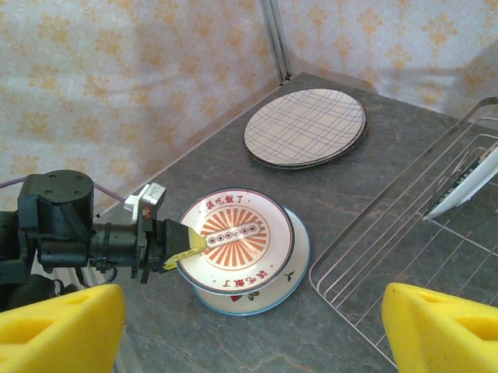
How far must the fingertips go to be at the dish rack near (445,252)? Answer in cm.
43.3 cm in a straight line.
Distance the end effector must still advance to draw level with the white plate near (246,228)? Answer in cm.
It's 31.5 cm.
Determine the left-right offset of the white plate near (246,228) from the fingertips. Answer in cm.
It comes to 0.9 cm to the left.
